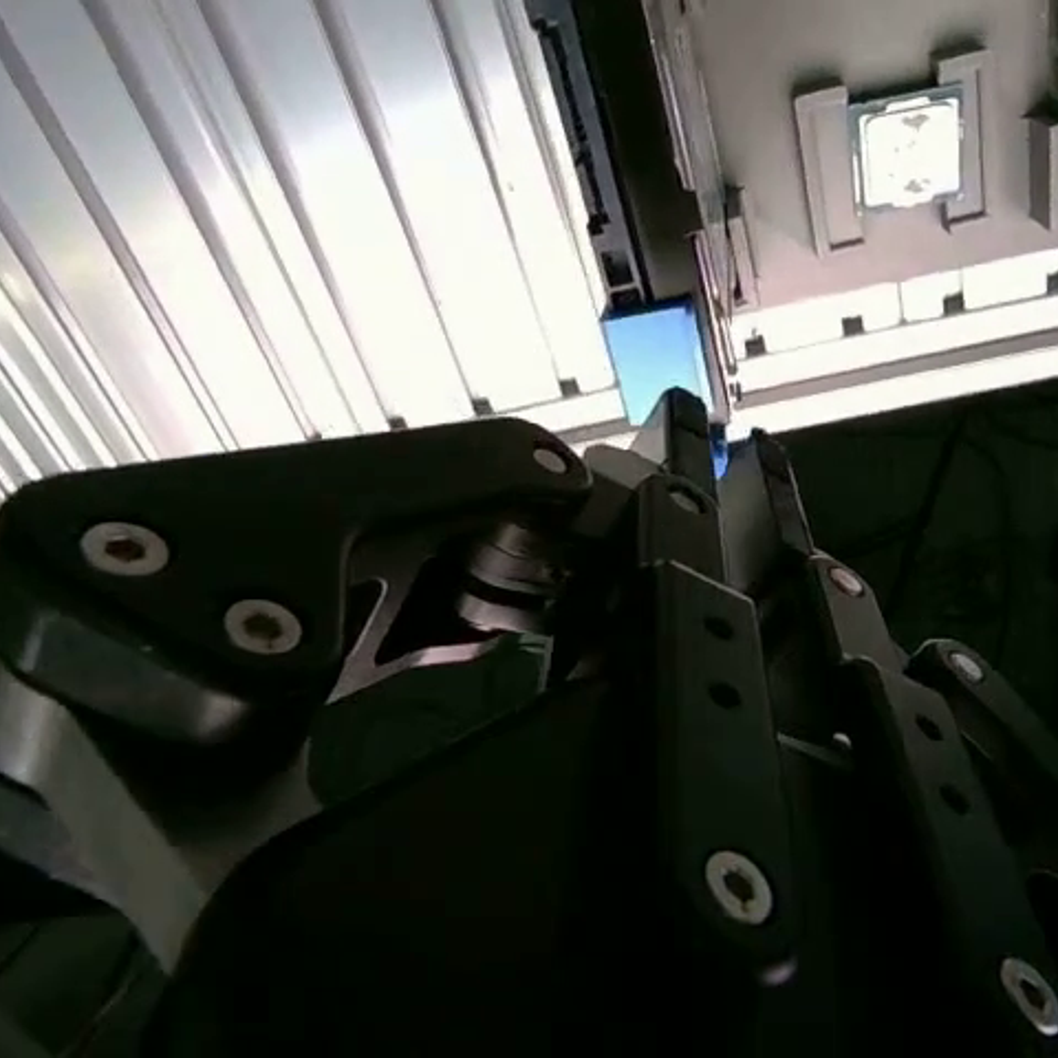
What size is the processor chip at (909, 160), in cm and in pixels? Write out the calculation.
True size ≈ 3.5 cm
Endpoints: (905, 98), (912, 205)
Size in the image = √((912 - 905)² + (205 - 98)²) = 107 px
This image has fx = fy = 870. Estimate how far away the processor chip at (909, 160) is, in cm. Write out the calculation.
Depth = focal length · true size / size in the image = 870 · 3.5 / 107 = 28.5 cm
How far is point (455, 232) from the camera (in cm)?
34.0
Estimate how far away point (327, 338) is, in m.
0.37
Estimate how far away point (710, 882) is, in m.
0.06
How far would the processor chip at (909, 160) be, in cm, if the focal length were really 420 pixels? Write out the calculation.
Depth = focal length · true size / size in the image = 420 · 3.5 / 107 = 13.7 cm
